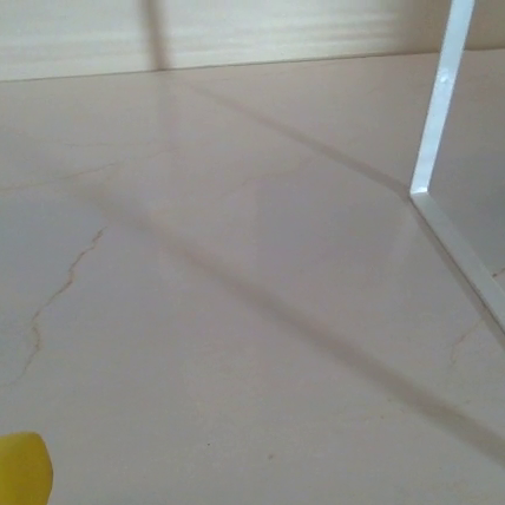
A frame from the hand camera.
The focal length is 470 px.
The planar move that aligns the end effector with the white shelf leg at pixel (446, 94) is eight centimetres right and six centimetres up.
In the gripper's forward direction, the gap from the tips to the white shelf leg at pixel (446, 94) measures eighteen centimetres.
